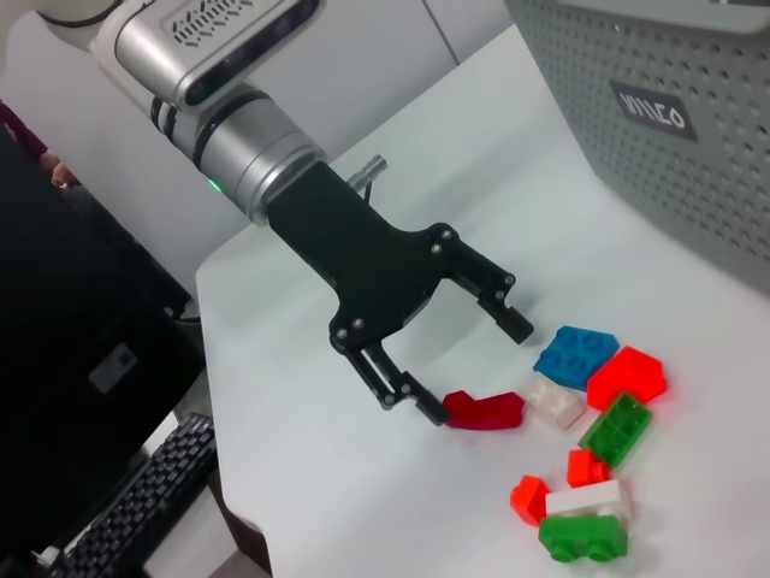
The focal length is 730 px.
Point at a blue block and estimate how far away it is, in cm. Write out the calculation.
Location: (575, 354)
Edges: (557, 382), (594, 331)
Size in pixels = sqrt((594 - 557)^2 + (382 - 331)^2) = 63 px
Real size ≈ 3.3 cm
Depth = focal length * real size / size in pixels = 730 * 3.3 / 63 = 38.2 cm
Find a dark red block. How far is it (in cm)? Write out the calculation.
Location: (498, 412)
Edges: (482, 430), (483, 399)
Size in pixels = sqrt((483 - 482)^2 + (430 - 399)^2) = 31 px
Real size ≈ 1.7 cm
Depth = focal length * real size / size in pixels = 730 * 1.7 / 31 = 40.0 cm
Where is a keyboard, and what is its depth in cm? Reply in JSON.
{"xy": [118, 542], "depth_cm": 82.4}
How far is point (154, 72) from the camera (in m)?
0.36
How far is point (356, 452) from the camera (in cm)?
43.0
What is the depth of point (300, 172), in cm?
39.6
